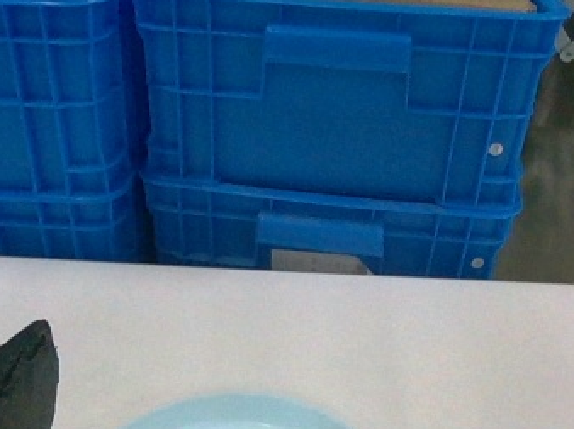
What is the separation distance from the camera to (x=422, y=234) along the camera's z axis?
1.839ft

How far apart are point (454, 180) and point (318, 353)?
17.9cm

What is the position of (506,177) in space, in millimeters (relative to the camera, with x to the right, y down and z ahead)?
(171, -29, 534)

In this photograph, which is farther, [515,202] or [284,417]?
[515,202]

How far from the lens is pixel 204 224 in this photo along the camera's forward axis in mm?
575

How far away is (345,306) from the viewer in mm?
513

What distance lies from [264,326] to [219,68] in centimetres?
19.2

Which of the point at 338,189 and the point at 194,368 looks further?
the point at 338,189

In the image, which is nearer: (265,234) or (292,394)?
(292,394)

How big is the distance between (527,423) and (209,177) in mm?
293

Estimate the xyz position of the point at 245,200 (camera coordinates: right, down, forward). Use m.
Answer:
(-0.034, -0.011, 0.559)

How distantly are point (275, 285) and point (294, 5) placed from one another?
21.0 cm

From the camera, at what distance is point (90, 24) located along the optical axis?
0.458 meters

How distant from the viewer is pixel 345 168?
54.2cm

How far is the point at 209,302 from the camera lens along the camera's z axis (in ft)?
1.663

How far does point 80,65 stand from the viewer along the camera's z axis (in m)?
0.474

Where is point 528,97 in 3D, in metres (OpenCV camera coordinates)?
(0.179, -0.087, 0.504)

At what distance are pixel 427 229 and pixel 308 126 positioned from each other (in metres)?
0.131

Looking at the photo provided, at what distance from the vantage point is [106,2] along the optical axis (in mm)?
462

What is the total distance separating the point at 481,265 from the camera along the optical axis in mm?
574

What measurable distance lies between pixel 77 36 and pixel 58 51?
0.018m
